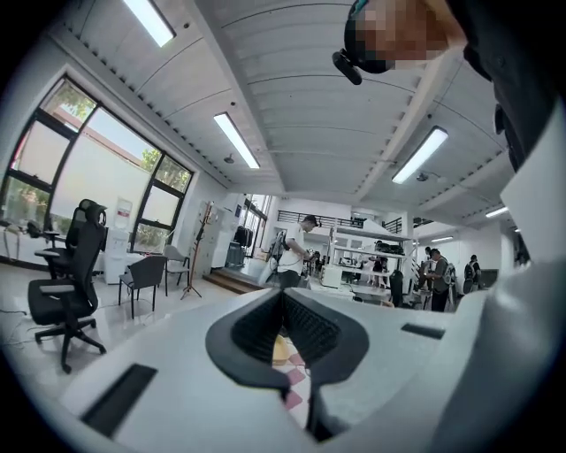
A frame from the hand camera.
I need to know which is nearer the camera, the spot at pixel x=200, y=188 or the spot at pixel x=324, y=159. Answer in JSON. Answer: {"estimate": "spot at pixel x=324, y=159"}
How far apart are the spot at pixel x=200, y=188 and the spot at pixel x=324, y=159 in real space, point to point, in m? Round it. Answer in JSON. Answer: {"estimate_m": 3.0}
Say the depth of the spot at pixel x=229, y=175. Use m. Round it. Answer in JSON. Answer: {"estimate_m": 3.6}
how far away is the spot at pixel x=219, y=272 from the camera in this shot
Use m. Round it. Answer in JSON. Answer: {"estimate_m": 3.3}
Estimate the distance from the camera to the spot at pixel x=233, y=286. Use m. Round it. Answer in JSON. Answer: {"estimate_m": 2.8}
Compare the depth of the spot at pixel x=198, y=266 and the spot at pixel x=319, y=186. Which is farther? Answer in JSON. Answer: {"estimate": "spot at pixel x=319, y=186"}
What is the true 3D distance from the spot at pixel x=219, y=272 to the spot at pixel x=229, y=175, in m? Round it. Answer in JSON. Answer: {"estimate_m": 2.7}
